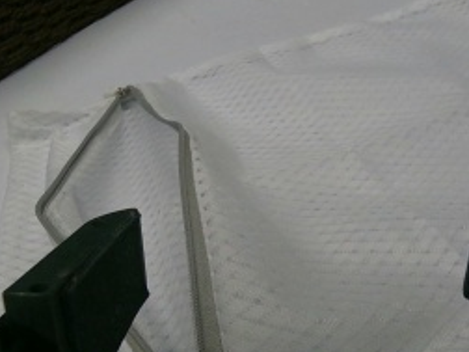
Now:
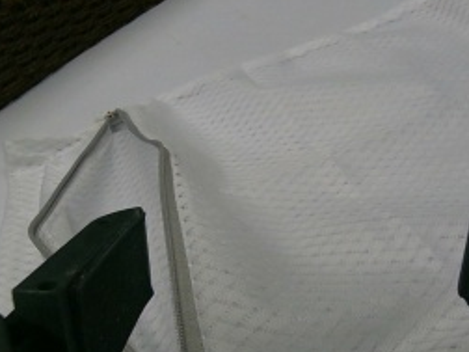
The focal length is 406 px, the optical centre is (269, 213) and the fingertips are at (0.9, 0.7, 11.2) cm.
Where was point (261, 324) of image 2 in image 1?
[283, 323]
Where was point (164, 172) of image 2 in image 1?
[184, 155]
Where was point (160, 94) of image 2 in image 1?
[174, 72]
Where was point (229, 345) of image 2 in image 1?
[249, 343]
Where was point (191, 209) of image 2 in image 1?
[211, 197]
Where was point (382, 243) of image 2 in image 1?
[406, 243]
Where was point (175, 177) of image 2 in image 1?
[195, 162]
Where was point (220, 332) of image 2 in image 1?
[240, 329]
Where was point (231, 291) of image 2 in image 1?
[253, 286]
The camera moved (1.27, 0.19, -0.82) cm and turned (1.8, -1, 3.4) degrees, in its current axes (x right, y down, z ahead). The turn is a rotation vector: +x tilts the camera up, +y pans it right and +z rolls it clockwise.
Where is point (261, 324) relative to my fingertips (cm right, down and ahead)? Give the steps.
In image 1: (283, 323)
Lens distortion: small
Corrected for the turn = (283, 323) rotated by (-1.8, 1, -3.4) degrees = (297, 336)
Shift in x = 297 - 261 = 36 px
Pixels from centre = 297 - 269 = 28 px
Depth = (focal length * move right - pixels from centre * move ahead) / shift = (406 * 1.27 - 28 * (-0.82)) / 36 = (515.62 - (-22.96)) / 36 = 538.58 / 36 = 15.0 cm
Right of the camera = (x - centre x) * depth / focal length = (261 - 269) * 15.0 / 406 = -0.3 cm
Down from the camera = (y - centre y) * depth / focal length = (324 - 213) * 15.0 / 406 = 4.1 cm
From the fingertips = (right, down, depth) - fingertips = (-0.3, 4.1, 15.0) - (0.9, 0.7, 11.2) = (-1.2, 3.4, 3.8) cm
If I closed now, would that point be between the fingertips? no
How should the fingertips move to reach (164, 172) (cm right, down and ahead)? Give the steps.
In image 1: (184, 155)
Lens distortion: small
Corrected for the turn = (184, 155) rotated by (-1.8, 1, -3.4) degrees = (189, 173)
Shift in x = 189 - 164 = 25 px
Pixels from centre = 189 - 269 = -80 px
Depth = (focal length * move right - pixels from centre * move ahead) / shift = (406 * 1.27 - (-80) * (-0.82)) / 25 = (515.62 - 65.6) / 25 = 450.02 / 25 = 18.0 cm
Right of the camera = (x - centre x) * depth / focal length = (164 - 269) * 18.0 / 406 = -4.7 cm
Down from the camera = (y - centre y) * depth / focal length = (172 - 213) * 18.0 / 406 = -1.8 cm
From the fingertips = (right, down, depth) - fingertips = (-4.7, -1.8, 18.0) - (0.9, 0.7, 11.2) = (-5.6, -2.5, 6.8) cm
If I closed now, would that point be between the fingertips? no
